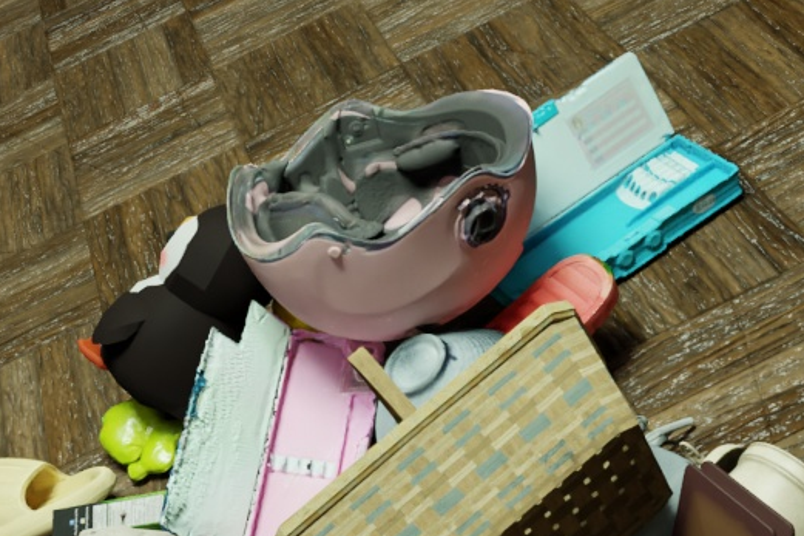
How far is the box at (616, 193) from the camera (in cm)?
124.1
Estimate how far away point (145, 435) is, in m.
1.241
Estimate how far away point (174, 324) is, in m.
1.158
